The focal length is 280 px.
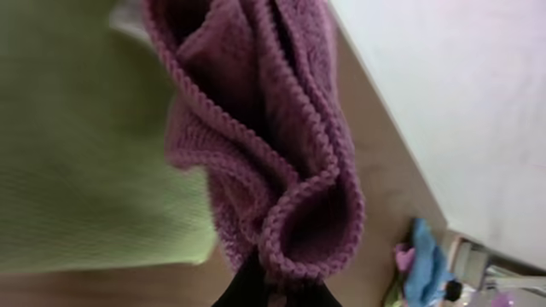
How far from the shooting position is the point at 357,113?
333mm

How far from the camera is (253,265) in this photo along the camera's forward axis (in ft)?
0.234

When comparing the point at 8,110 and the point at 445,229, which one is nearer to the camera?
the point at 8,110

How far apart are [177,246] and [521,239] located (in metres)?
1.161

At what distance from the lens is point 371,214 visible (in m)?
0.424

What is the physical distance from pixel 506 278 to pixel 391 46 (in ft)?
4.686

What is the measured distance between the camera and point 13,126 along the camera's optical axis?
10.3 centimetres

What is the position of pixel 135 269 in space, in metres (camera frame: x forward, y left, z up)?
(0.165, 0.084, -0.070)

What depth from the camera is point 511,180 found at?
52.3 cm

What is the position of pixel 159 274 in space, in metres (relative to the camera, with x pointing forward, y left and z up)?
(0.178, 0.075, -0.078)

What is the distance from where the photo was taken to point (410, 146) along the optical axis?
1.684 ft

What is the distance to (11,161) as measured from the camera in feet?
0.339

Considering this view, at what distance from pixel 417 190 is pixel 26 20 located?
64.6 centimetres

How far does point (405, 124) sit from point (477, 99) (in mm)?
114

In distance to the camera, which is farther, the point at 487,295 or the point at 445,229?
the point at 487,295

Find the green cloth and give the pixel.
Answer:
(85, 145)

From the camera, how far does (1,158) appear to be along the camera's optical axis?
0.102 m

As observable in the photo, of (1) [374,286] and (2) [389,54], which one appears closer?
(2) [389,54]
